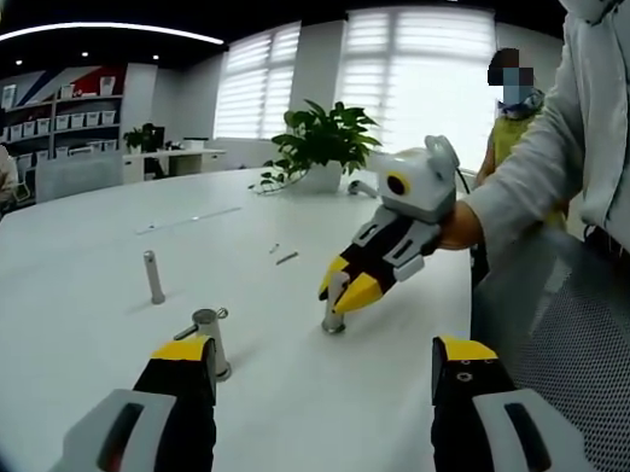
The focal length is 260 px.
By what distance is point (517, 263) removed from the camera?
286 mm

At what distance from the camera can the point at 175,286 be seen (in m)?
0.29

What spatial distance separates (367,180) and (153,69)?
5.24 meters

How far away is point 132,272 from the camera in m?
0.30

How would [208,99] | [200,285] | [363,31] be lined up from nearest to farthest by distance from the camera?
[200,285], [363,31], [208,99]

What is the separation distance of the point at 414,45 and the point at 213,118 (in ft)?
11.00

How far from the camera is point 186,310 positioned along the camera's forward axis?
0.26 m

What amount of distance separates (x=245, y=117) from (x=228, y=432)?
12.991ft

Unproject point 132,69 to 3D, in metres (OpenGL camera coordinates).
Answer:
(-3.631, 3.217, -3.206)

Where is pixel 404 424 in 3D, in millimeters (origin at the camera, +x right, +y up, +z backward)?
(70, -150, -152)

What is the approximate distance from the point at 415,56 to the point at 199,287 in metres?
2.75

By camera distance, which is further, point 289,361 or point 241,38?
point 241,38

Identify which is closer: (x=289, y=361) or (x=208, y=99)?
(x=289, y=361)

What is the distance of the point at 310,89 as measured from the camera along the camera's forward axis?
2.68m

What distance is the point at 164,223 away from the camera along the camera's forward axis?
0.49 meters

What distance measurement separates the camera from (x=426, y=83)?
198.5 cm

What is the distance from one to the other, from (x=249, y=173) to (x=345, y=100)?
182.1 centimetres

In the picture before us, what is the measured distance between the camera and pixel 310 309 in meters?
0.29

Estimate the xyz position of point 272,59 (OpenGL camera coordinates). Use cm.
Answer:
(-62.8, 249.9, -296.3)

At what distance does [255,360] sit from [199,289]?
5.45 inches

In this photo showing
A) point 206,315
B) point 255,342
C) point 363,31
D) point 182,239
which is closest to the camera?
point 206,315

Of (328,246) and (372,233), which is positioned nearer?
(372,233)

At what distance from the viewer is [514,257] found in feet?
0.97
